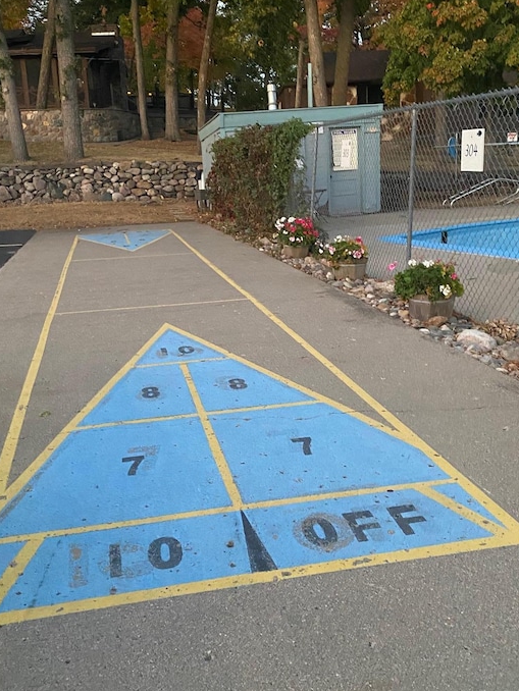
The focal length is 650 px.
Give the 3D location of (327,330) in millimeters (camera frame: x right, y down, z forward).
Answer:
(771, -171, 7340)

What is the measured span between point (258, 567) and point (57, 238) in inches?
582

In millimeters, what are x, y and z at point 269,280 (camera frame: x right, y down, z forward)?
(162, -1038, 10293)

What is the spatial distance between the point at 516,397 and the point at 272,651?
3322 mm

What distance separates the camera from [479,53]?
19.7m

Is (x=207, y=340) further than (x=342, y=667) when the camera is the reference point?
Yes

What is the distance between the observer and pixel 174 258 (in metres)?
12.8

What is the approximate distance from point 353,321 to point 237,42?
2025cm

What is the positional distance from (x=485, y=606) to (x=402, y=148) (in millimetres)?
21017

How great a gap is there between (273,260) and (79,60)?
59.2 ft

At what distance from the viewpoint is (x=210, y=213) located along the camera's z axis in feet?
65.2

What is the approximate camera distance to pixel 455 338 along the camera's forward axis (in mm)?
6820

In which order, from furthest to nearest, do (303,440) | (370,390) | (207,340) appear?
(207,340)
(370,390)
(303,440)

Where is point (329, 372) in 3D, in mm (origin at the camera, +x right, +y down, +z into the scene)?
(644, 244, 5974)

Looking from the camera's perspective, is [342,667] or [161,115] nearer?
[342,667]

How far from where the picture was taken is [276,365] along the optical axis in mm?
6184

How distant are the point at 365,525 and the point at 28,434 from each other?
103 inches

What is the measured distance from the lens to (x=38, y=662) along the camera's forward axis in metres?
2.65

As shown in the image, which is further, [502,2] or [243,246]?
[502,2]

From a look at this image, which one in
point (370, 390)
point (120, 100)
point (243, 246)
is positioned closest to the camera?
point (370, 390)

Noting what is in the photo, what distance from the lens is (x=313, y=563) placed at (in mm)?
3245

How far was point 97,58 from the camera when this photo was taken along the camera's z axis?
3275 centimetres

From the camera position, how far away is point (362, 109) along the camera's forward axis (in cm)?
1809
